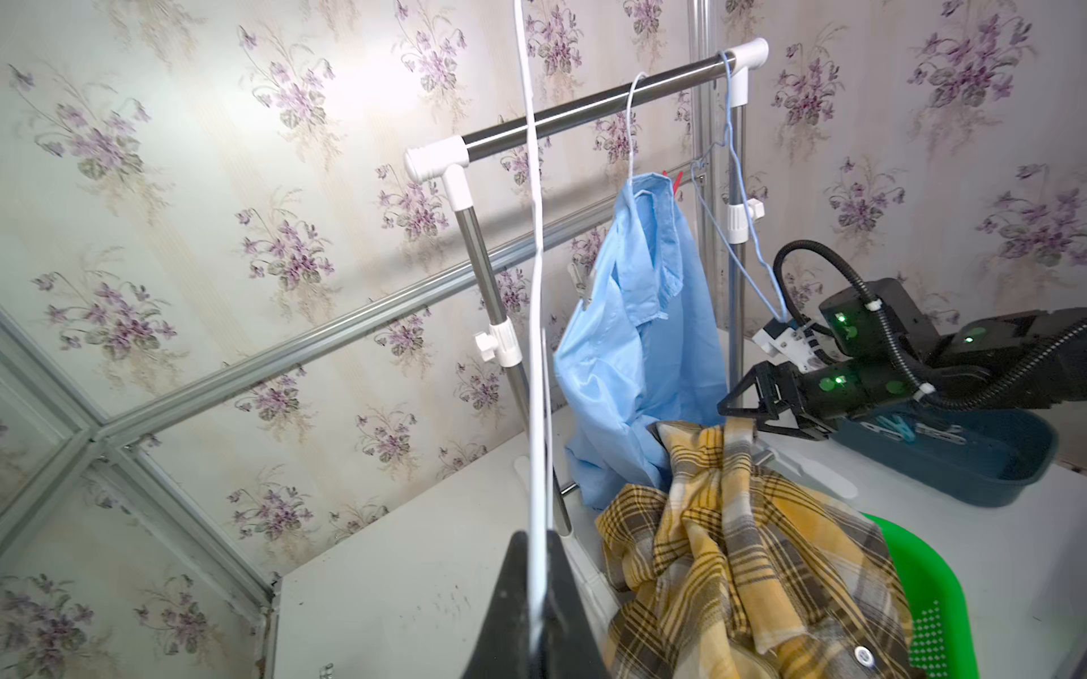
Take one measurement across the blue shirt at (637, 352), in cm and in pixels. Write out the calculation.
Actual span ≈ 34.1 cm
Endpoints: (616, 203), (657, 487)
Span in the image = sqrt((657 - 616)^2 + (487 - 203)^2) = 287 px
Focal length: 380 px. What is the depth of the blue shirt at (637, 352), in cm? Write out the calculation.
Distance from the camera = focal length * actual span / span in the image = 380 * 34.1 / 287 = 45.1 cm
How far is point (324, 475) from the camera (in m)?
0.722
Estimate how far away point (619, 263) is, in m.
0.463
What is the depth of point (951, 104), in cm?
55.0
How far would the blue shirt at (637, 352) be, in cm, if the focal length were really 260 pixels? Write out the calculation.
Distance from the camera = focal length * actual span / span in the image = 260 * 34.1 / 287 = 30.9 cm
